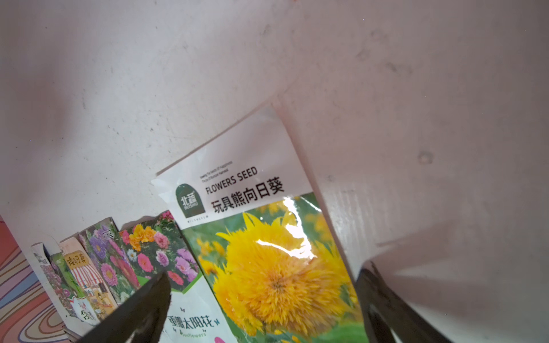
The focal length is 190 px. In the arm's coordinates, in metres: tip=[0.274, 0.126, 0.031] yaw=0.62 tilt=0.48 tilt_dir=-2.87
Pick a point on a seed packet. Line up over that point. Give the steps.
Seed packet: pixel (237, 193)
Where the gripper would land: (283, 252)
Gap right in the image ≈ -0.031 m
Gap up in the image ≈ 0.029 m
Image right, in the arm's axes = (cos(yaw), sin(yaw)) = (cos(0.62), sin(0.62)) = (0.814, 0.581)
Image up, in the arm's axes = (-sin(yaw), cos(yaw)) = (-0.581, 0.814)
Move = gap right × image right + gap up × image up = -0.031 × (0.814, 0.581) + 0.029 × (-0.581, 0.814) = (-0.042, 0.006) m
Target = tip + move = (0.274, 0.126) + (-0.042, 0.006) = (0.232, 0.132) m
Length of the move = √((-0.042)² + 0.006²) = 0.042 m
Lined up before moving (within 0.02 m)? 0.042 ≥ 0.02, so no
